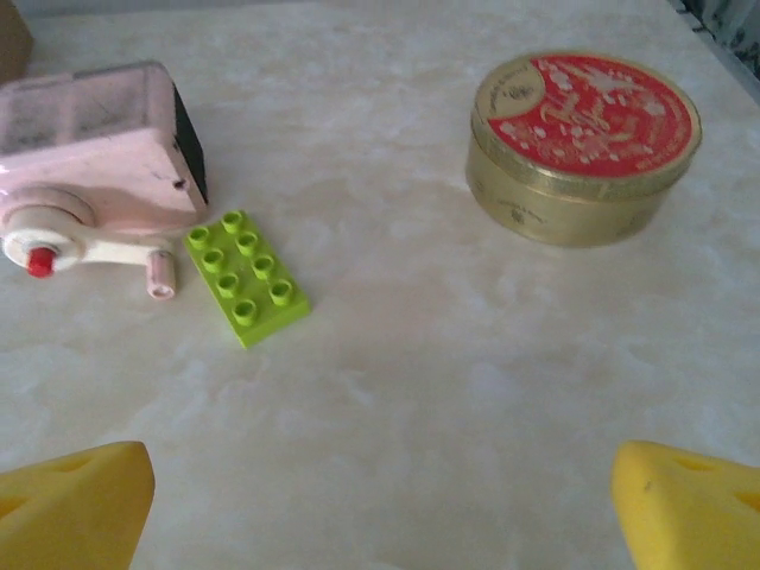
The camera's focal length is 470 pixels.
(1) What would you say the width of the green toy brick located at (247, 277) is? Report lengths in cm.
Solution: About 3.1 cm.
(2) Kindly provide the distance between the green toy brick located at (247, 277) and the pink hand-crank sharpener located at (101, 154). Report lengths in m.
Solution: About 0.073 m.
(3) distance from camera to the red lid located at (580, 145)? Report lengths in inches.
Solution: About 7.6 in.
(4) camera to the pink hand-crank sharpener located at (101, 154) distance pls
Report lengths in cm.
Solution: About 18.0 cm.
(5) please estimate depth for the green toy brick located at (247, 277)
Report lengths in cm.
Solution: About 19.6 cm.
